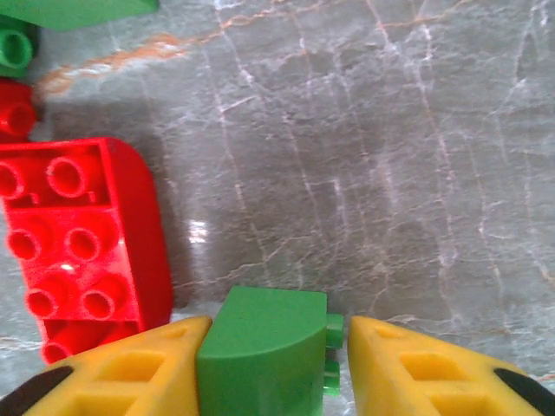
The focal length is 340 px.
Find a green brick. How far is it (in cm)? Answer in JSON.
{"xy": [263, 366], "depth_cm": 7.5}
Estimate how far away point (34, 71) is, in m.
0.09
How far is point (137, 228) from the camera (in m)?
0.09
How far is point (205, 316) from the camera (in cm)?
8.9
